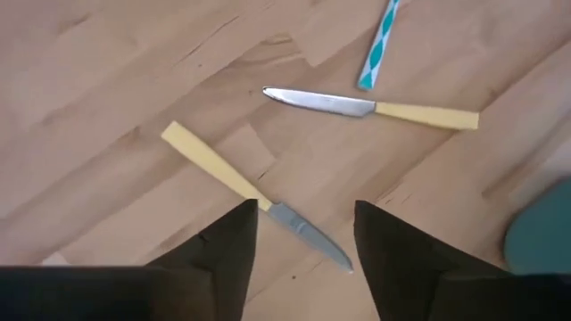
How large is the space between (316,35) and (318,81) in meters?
0.043

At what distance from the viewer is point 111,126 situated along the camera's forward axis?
239 millimetres

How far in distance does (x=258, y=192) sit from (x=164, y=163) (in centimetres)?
8.4

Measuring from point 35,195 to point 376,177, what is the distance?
29.6 centimetres

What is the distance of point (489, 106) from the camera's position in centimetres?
30.6

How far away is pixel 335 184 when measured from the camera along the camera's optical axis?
0.276 metres

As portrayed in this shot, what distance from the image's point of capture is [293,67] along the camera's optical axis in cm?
26.6

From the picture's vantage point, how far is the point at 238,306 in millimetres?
82

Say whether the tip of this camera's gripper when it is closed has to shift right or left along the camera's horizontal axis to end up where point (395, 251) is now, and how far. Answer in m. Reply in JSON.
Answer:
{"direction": "right", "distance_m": 0.019}

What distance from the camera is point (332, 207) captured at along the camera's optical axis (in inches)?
10.88

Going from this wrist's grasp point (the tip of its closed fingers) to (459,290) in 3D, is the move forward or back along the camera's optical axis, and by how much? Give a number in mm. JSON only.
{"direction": "back", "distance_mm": 56}

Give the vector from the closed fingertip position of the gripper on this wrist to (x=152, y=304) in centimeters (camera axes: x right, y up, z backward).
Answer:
(-2.7, 0.1, 7.4)

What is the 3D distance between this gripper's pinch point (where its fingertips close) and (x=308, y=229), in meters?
0.169

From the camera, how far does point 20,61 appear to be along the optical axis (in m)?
0.225

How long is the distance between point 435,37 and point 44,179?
0.382m

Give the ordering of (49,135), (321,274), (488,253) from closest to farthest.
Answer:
(49,135), (321,274), (488,253)

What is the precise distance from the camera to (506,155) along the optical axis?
0.312 metres

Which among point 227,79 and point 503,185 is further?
point 503,185

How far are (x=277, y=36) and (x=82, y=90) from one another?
171 millimetres

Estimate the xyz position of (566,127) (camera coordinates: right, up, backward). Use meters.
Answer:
(0.324, 0.039, -0.326)

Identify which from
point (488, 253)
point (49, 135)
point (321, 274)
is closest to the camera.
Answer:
point (49, 135)

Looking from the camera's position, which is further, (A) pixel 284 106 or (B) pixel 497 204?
(B) pixel 497 204

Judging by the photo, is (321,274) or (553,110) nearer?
(321,274)

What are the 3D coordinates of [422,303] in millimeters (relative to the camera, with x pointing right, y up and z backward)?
(31, -32, -64)

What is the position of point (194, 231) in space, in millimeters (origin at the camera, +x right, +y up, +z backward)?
(-77, -61, -253)

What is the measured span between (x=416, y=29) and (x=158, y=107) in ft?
0.850

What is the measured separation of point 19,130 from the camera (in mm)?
226
